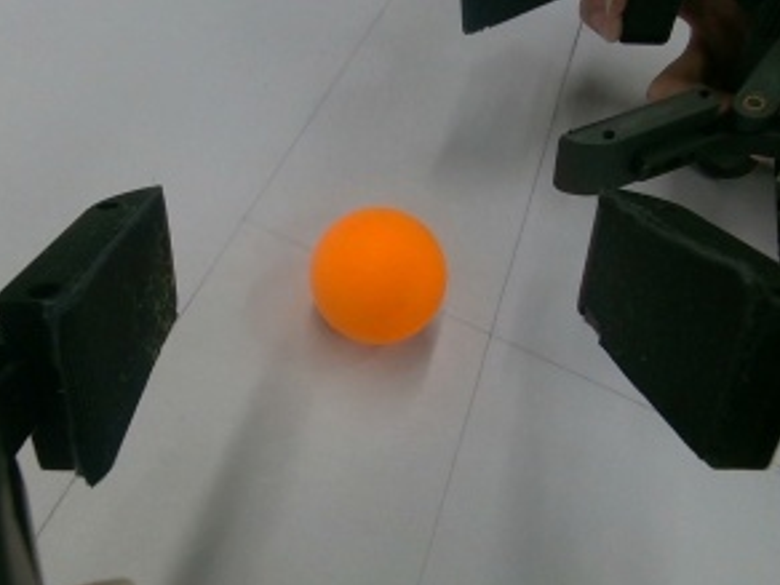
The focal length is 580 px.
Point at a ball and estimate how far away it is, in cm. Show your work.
Pixel: (377, 276)
Edges: (379, 207), (379, 345)
Apparent span = 345 - 207 = 138 px
Real span: about 4.0 cm
Depth = focal length * real span / apparent span = 580 * 4.0 / 138 = 16.8 cm
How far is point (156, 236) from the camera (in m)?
0.101
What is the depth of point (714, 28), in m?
0.211
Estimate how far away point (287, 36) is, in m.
0.258
